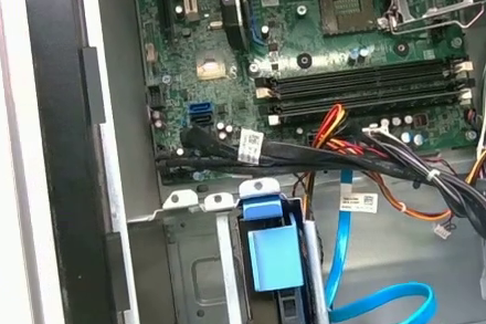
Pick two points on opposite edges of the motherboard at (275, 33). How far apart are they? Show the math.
True size ≈ 24.6 cm
Edge pixels: (140, 33), (463, 33)
Apparent size = 463 − 140 = 323 px
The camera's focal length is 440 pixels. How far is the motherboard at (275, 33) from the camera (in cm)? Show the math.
Distance from the camera = focal length × true size / apparent size = 440 × 24.6 / 323 = 33.5 cm
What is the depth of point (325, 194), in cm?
34.4
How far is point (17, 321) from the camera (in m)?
0.34
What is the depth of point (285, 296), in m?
0.19
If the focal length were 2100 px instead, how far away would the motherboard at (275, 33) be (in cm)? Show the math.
Distance from the camera = focal length × true size / apparent size = 2100 × 24.6 / 323 = 159.9 cm
